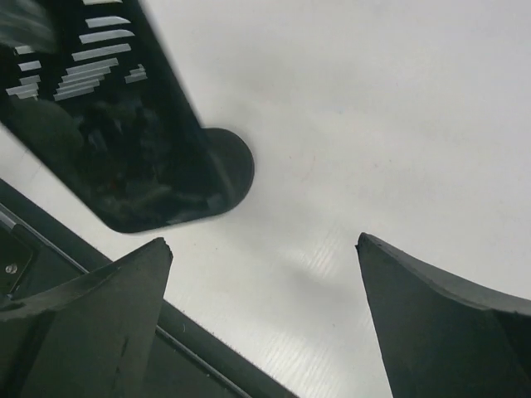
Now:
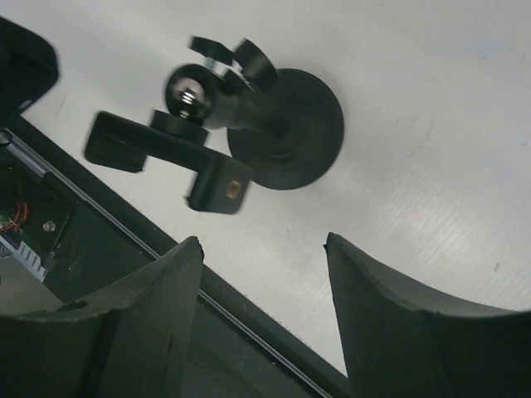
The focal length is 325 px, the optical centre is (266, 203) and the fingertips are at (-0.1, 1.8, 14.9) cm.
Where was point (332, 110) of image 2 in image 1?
[244, 153]
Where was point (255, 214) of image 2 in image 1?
[190, 238]
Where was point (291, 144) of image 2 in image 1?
[221, 174]
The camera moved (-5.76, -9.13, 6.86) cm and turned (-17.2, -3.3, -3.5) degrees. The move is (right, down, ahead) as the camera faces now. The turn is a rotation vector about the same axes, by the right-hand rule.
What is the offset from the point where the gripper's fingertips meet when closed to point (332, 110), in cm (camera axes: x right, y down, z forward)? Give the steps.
Same point in image 1: (244, 153)
Lens distortion: small
Without the rotation = (244, 153) rotated by (17.2, 3.3, 3.5) degrees = (268, 44)
Shift in y = 44 - 110 = -66 px
Pixels from centre = 44 - 203 = -159 px
Depth = (focal length × move down - pixels from centre × move ahead) / shift = (325 × (-9.13) - (-159) × 6.86) / (-66) = (-2967.25 - (-1090.74)) / (-66) = -1876.51 / (-66) = 28.4 cm
Right of the camera = (x - centre x) × depth / focal length = (332 - 266) × 28.4 / 325 = 5.8 cm
Down from the camera = (y - centre y) × depth / focal length = (110 - 203) × 28.4 / 325 = -8.1 cm
From the fingertips = (right, down, depth) - fingertips = (5.8, -8.1, 28.4) - (-0.1, 1.8, 14.9) = (5.9, -9.9, 13.5) cm
Would closing now pinch that exact spot? no
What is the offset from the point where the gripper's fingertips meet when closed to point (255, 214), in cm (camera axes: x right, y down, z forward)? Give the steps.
Same point in image 1: (190, 238)
Lens distortion: small
Without the rotation = (190, 238) rotated by (17.2, 3.3, 3.5) degrees = (210, 136)
Shift in y = 136 - 214 = -78 px
Pixels from centre = 136 - 203 = -67 px
Depth = (focal length × move down - pixels from centre × move ahead) / shift = (325 × (-9.13) - (-67) × 6.86) / (-78) = (-2967.25 - (-459.62)) / (-78) = -2507.63 / (-78) = 32.1 cm
Right of the camera = (x - centre x) × depth / focal length = (255 - 266) × 32.1 / 325 = -1.1 cm
Down from the camera = (y - centre y) × depth / focal length = (214 - 203) × 32.1 / 325 = 1.1 cm
From the fingertips = (right, down, depth) - fingertips = (-1.1, 1.1, 32.1) - (-0.1, 1.8, 14.9) = (-1.0, -0.7, 17.2) cm
Would closing now pinch that exact spot? no
